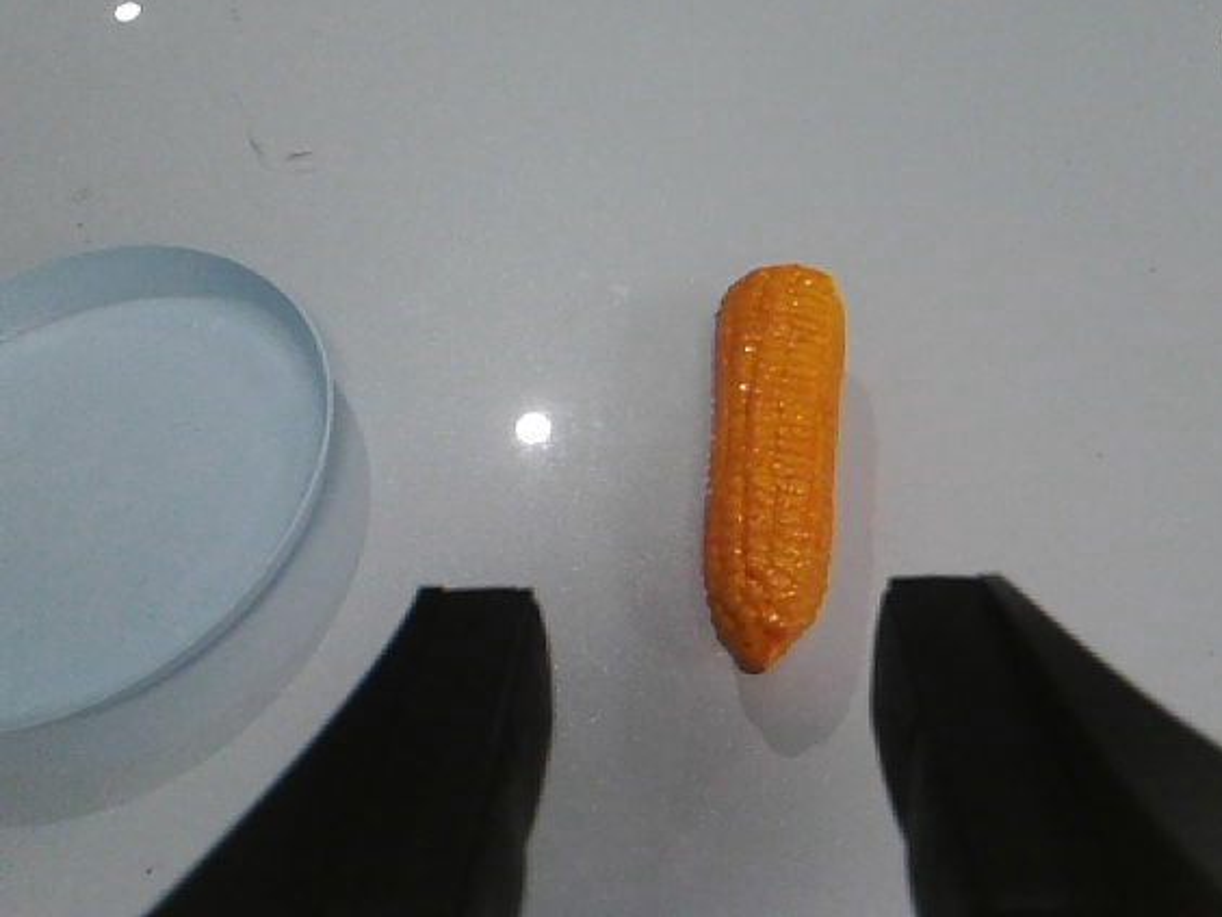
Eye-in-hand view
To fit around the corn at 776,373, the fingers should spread 3.7 cm.
